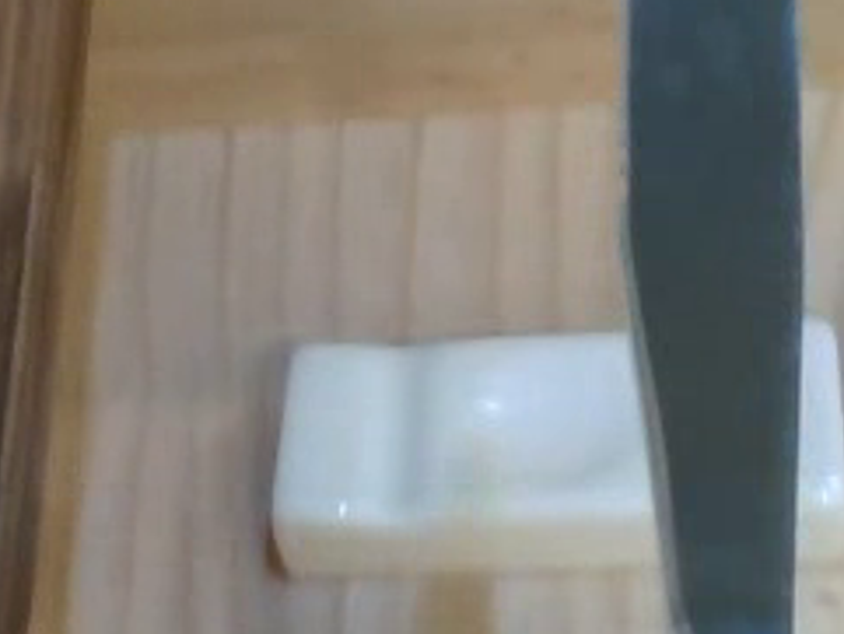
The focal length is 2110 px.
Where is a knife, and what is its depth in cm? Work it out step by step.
Location: (716, 138)
Opposite edges: (635, 315), (800, 315)
Apparent size = 800 - 635 = 165 px
True size ≈ 1.3 cm
Depth = focal length × true size / apparent size = 2110 × 1.3 / 165 = 16.6 cm
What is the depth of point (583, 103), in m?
0.441
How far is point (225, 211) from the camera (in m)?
0.445
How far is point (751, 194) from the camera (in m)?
0.164
